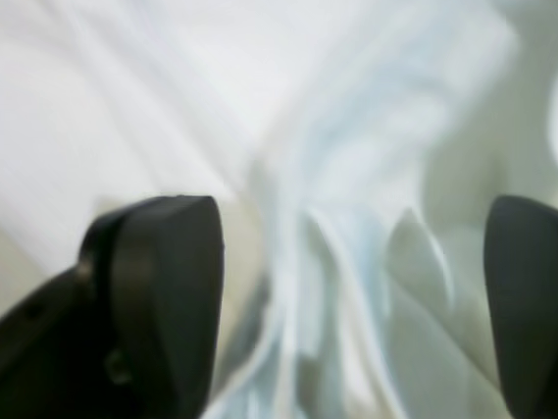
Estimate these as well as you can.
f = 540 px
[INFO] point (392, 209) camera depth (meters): 0.17
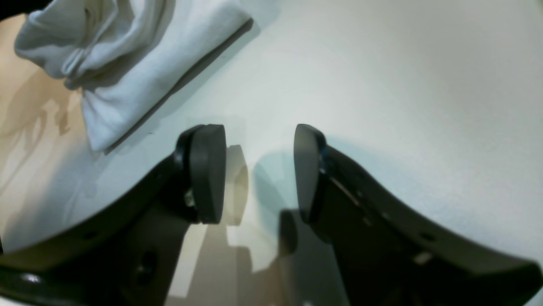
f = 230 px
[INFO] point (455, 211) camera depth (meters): 0.10
